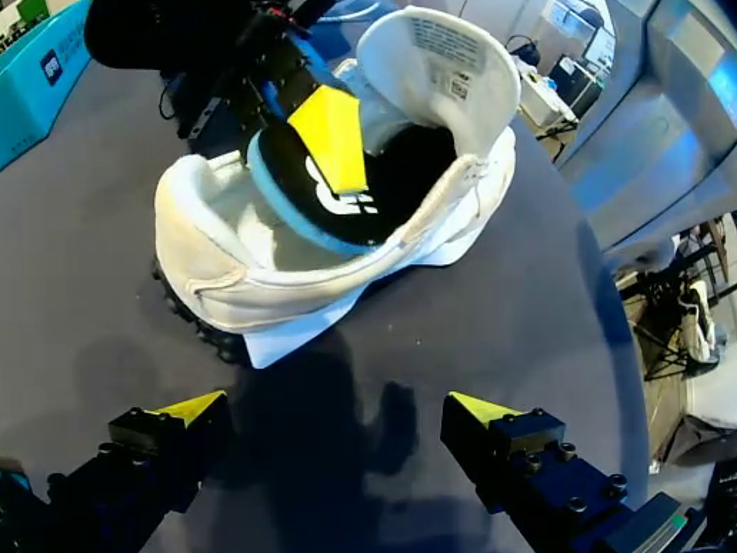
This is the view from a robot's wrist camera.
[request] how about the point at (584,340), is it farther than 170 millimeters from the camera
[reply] Yes
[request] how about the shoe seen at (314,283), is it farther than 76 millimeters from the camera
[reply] Yes
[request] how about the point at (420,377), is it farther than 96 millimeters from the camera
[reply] Yes
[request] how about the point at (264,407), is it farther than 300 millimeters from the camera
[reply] No
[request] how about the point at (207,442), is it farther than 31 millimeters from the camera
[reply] Yes
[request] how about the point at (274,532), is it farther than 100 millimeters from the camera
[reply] Yes
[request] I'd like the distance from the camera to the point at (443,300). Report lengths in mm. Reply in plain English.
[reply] The distance between the lens and the point at (443,300) is 214 millimeters.
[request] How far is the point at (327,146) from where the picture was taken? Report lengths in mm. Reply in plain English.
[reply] The point at (327,146) sits 97 millimeters from the camera.
